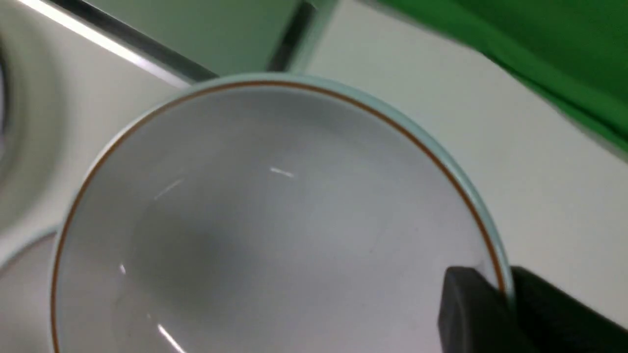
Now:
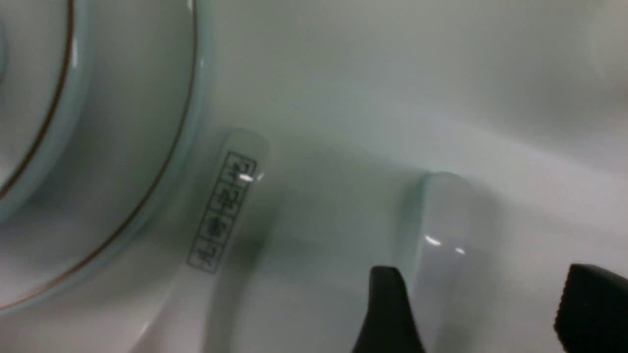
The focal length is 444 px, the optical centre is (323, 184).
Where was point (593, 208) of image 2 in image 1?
out of view
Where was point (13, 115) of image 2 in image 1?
out of view
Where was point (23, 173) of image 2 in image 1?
out of view
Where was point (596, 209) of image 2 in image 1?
out of view
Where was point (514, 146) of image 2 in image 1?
out of view
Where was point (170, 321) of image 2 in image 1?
out of view
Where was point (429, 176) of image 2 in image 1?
out of view
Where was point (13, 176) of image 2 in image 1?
out of view
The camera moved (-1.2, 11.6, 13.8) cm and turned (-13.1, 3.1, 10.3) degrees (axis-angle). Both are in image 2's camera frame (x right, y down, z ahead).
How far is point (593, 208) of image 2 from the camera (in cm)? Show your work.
Same point in image 1: out of view, so can't triangulate
Estimated depth ≈ 16.6 cm
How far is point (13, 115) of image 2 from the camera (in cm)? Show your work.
Same point in image 1: out of view, so can't triangulate
Estimated depth ≈ 14.4 cm
